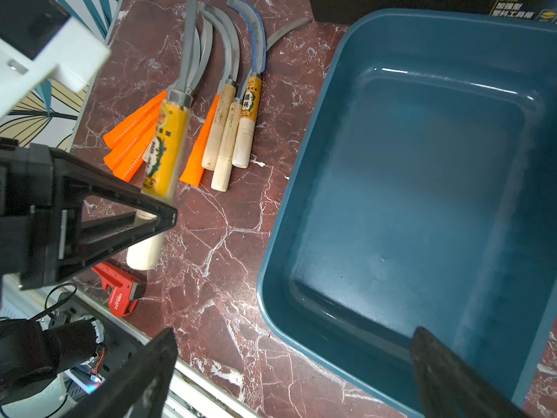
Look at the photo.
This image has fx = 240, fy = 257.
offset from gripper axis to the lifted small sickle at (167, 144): 9.5cm to the left and 4.7cm up.
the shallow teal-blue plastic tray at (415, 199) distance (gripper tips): 25.2cm.
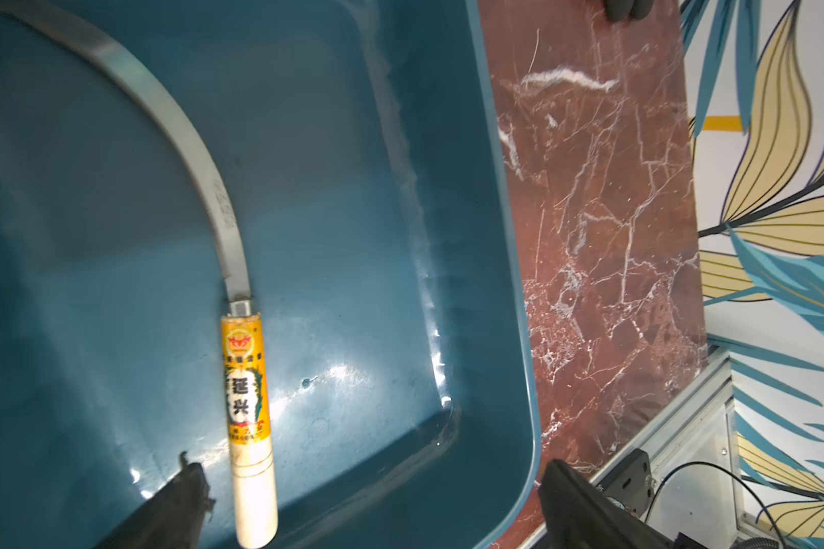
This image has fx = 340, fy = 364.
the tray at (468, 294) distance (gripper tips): 15.8cm.
